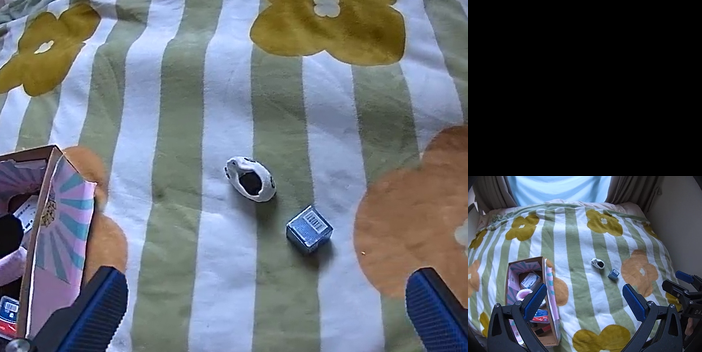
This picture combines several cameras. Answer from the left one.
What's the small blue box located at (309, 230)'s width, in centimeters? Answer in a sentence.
The estimated width of the small blue box located at (309, 230) is 4.0cm.
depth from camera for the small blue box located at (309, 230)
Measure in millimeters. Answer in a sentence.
Relative to the camera, the small blue box located at (309, 230) sits at a depth of 347mm.
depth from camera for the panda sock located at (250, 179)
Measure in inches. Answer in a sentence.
The z-distance from the camera to the panda sock located at (250, 179) is 14.6in.
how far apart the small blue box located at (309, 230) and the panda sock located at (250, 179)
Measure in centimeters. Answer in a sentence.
Measured in 3D, the distance from the small blue box located at (309, 230) to the panda sock located at (250, 179) is 7.9cm.
